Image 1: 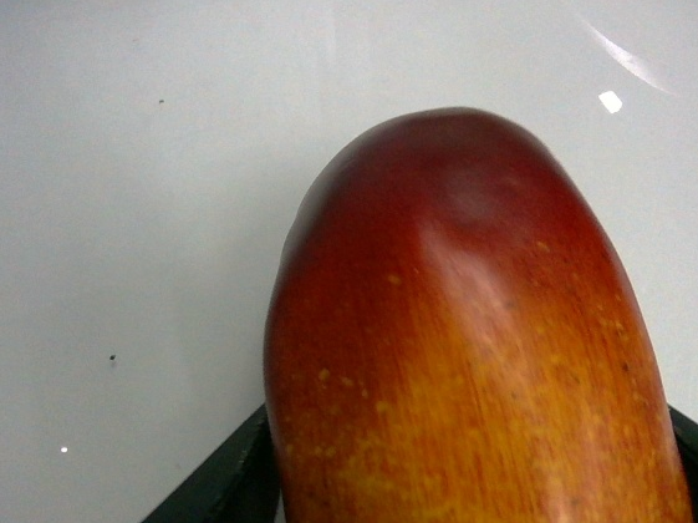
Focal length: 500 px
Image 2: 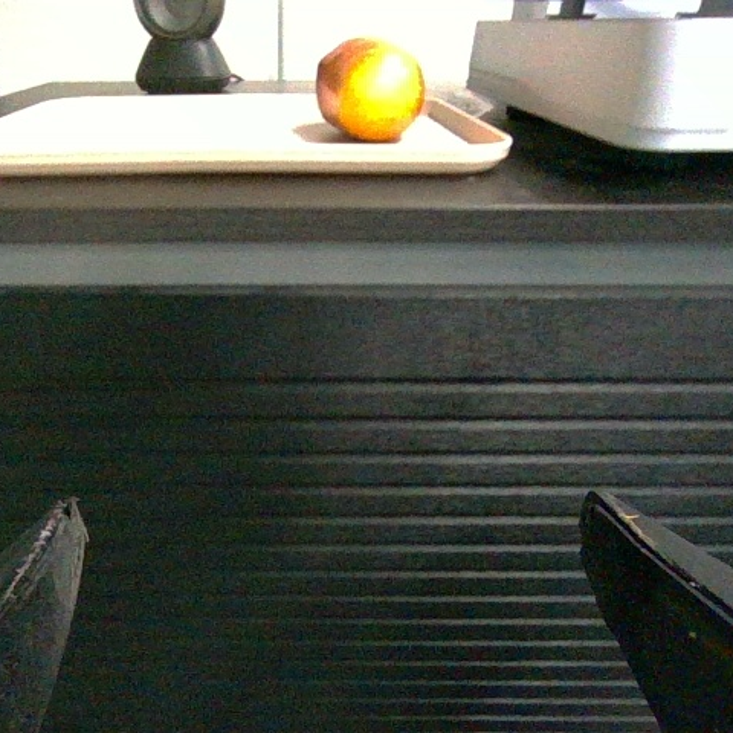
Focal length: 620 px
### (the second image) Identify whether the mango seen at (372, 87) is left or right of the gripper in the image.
Right.

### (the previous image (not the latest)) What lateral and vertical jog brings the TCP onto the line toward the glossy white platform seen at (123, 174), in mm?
81 mm left, then 33 mm up.

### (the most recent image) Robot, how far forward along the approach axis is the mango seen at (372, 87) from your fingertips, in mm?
Around 316 mm.

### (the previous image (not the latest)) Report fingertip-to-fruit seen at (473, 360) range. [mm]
Around 41 mm.

